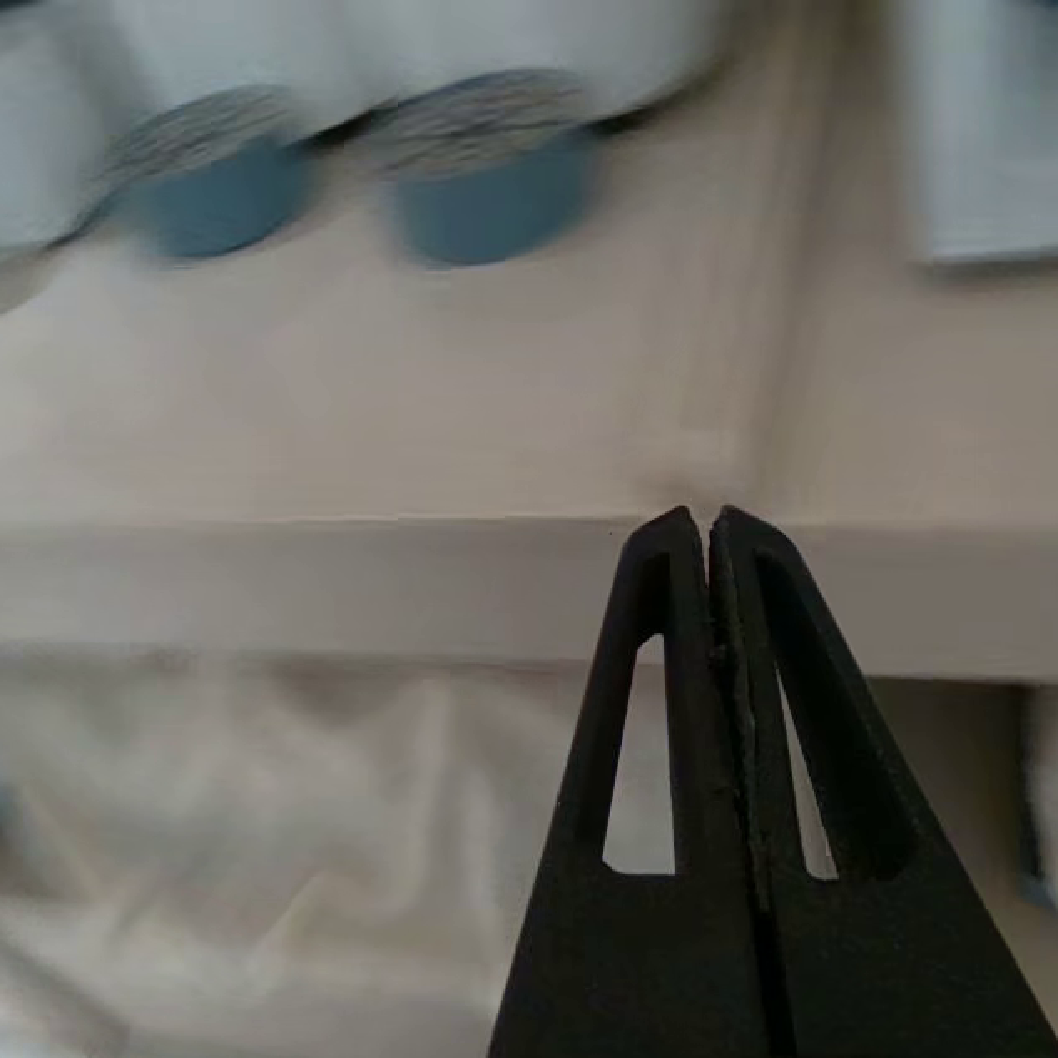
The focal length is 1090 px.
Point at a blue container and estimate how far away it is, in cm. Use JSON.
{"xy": [214, 172], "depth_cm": 61.1}
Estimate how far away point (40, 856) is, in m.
1.003
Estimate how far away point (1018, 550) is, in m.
0.381
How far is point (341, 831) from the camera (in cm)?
86.6
